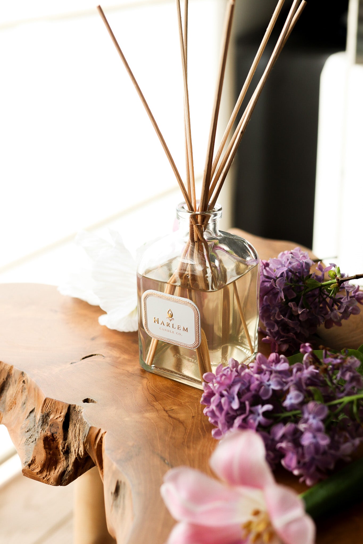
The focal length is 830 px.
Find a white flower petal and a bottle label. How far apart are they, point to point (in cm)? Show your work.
White flower petal: at (107, 280), depth ~ 61.7 cm
Bottle label: at (171, 319), depth ~ 53.8 cm
Difference in the image plane ~ 5.4 cm
Depth difference = 61.7 - 53.8 = 7.9 cm
Total distance = sqrt(difference in the image plane**2 + depth difference**2) = sqrt(5.4**2 + 7.9**2) = 9.6 cm
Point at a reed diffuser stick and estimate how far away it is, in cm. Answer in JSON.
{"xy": [147, 110], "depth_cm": 52.0}
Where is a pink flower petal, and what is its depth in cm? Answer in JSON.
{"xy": [207, 499], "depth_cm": 39.2}
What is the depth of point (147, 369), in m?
0.583
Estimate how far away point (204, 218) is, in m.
0.528
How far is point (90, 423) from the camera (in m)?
0.531
